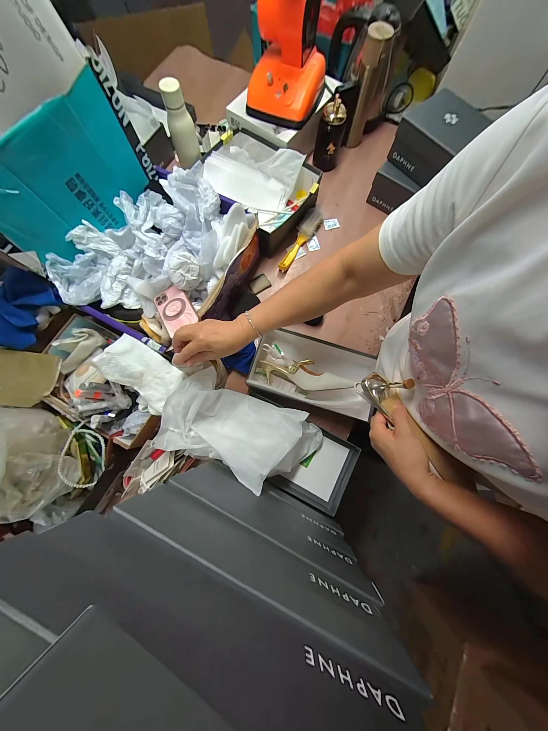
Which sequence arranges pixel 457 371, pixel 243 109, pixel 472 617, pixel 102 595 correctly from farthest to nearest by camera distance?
pixel 472 617, pixel 243 109, pixel 457 371, pixel 102 595

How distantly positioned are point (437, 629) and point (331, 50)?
2118 mm

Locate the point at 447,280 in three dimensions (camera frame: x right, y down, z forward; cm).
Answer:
(18.1, -8.8, 24.1)

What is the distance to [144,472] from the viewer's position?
49.6 centimetres

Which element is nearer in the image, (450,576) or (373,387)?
(373,387)

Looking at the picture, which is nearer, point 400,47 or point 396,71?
point 400,47

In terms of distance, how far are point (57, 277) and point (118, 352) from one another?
20.9 centimetres

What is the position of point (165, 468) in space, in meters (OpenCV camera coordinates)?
(-0.221, 0.210, 0.471)

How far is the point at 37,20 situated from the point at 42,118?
103 millimetres

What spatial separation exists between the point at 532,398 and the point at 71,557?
36.8 cm

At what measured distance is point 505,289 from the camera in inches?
7.44

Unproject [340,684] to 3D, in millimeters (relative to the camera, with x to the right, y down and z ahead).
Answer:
(46, 220, 159)

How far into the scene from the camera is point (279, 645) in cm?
16.6

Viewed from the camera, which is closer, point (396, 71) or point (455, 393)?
point (455, 393)

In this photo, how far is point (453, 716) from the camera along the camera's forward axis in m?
0.761

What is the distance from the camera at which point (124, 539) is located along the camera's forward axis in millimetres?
191

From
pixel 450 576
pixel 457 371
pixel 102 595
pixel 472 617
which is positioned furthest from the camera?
pixel 450 576

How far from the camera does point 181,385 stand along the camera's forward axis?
1.546 feet

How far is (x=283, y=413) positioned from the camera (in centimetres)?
51.4

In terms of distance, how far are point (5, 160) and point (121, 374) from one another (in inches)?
14.32

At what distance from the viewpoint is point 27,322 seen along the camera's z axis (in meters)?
0.496

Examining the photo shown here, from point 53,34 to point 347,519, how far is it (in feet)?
5.685

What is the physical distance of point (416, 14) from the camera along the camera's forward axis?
0.614 metres
